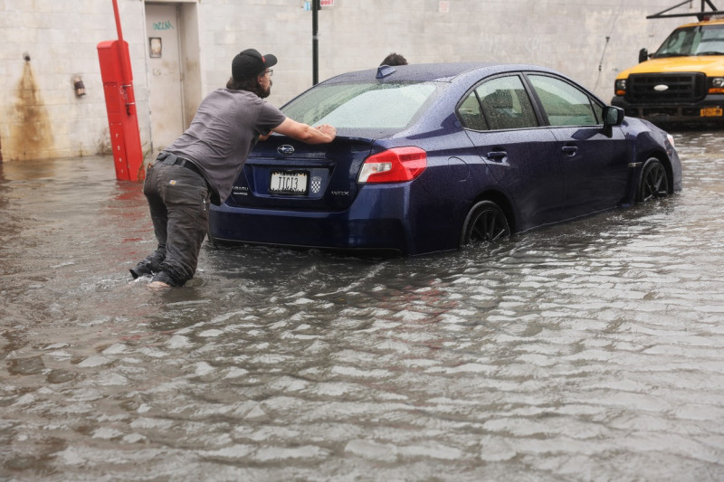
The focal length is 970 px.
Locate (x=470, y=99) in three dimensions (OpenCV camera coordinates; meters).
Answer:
(0.77, -1.01, 6.92)

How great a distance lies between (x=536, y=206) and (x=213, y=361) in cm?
353

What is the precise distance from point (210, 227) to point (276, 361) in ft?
8.64

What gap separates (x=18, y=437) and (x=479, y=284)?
310 centimetres

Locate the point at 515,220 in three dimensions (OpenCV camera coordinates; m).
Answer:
(1.13, -0.15, 7.12)

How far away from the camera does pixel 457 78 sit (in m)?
6.93

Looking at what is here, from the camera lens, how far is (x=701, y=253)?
22.5 ft

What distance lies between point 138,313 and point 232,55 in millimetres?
12714

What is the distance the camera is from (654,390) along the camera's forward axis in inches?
161

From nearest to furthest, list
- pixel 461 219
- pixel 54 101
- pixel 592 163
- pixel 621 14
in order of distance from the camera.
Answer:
1. pixel 461 219
2. pixel 592 163
3. pixel 54 101
4. pixel 621 14

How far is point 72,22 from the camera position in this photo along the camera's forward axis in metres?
15.2

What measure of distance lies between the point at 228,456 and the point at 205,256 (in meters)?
3.61

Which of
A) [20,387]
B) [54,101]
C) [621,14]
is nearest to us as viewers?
[20,387]

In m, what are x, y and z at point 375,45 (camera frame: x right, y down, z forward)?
(0.27, -4.00, 19.86)

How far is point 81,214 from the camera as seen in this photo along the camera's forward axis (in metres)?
9.47

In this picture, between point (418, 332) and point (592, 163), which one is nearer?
point (418, 332)

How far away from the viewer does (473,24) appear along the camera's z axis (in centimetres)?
2170

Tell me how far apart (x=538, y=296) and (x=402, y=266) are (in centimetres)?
105

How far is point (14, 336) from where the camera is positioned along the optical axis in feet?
16.7

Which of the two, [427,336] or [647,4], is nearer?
[427,336]

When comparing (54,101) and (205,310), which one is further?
(54,101)

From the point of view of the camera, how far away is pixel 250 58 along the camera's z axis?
20.2 feet

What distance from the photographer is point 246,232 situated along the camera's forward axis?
6.71 meters
